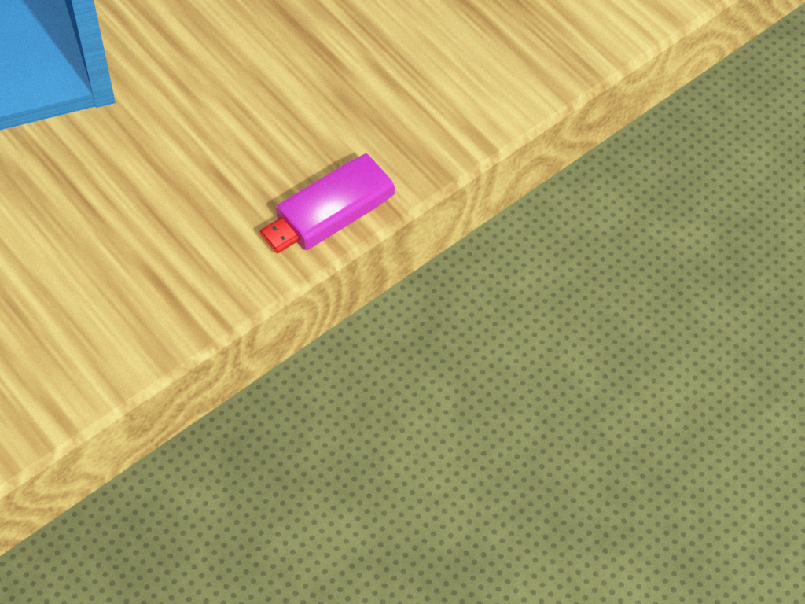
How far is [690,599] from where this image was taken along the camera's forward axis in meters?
1.256

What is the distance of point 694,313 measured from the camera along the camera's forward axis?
1.378m

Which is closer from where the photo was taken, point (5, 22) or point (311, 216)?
point (311, 216)

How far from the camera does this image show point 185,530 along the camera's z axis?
1.279m

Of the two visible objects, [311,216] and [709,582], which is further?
[709,582]

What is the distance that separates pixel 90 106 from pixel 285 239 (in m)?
0.071

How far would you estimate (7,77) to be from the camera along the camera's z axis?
0.473 metres

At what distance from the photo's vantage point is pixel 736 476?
1.306 m

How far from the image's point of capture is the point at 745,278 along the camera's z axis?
54.94 inches

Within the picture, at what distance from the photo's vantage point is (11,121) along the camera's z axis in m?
0.469

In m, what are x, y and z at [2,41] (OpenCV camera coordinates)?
(-0.109, -0.071, 0.479)

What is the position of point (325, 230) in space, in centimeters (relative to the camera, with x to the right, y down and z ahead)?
(-2.0, -1.8, 44.8)

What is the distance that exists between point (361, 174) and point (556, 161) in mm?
66

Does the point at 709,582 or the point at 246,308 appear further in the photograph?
the point at 709,582

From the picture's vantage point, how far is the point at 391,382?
4.408ft

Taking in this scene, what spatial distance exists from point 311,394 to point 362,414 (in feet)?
0.139

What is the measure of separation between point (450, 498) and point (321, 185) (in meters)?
0.861
